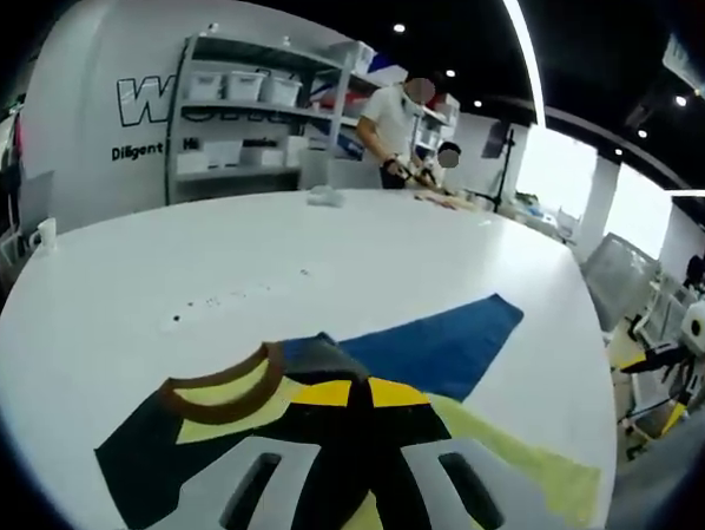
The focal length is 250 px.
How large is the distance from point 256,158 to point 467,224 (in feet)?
6.07

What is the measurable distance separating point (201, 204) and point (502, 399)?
0.90 m

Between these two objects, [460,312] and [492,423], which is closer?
[492,423]

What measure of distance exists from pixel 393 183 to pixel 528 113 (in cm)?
501.1

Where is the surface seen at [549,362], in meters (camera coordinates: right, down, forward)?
(0.315, 0.158, 0.285)

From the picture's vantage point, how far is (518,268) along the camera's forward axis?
2.098ft

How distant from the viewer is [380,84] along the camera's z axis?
230.4 centimetres

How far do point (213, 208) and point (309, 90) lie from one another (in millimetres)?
2501

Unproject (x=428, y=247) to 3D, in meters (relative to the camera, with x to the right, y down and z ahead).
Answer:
(0.204, -0.048, 0.652)

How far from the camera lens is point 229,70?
5.382 ft

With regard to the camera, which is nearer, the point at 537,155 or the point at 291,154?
the point at 291,154

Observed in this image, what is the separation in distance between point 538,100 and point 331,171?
3.77 meters

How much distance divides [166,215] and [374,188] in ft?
3.77

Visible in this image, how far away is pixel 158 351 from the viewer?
21.1 centimetres

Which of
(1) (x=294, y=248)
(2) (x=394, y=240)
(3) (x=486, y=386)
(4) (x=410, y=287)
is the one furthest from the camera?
(2) (x=394, y=240)

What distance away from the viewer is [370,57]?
2154 millimetres

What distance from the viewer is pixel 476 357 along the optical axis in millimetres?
293

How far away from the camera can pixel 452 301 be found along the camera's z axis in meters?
0.42

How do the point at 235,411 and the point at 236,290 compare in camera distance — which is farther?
the point at 236,290

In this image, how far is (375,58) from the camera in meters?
2.76

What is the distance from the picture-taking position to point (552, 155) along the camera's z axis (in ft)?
12.09

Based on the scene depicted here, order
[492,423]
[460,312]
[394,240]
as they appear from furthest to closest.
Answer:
[394,240], [460,312], [492,423]

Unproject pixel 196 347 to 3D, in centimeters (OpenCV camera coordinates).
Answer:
(-18.0, 9.4, 23.6)
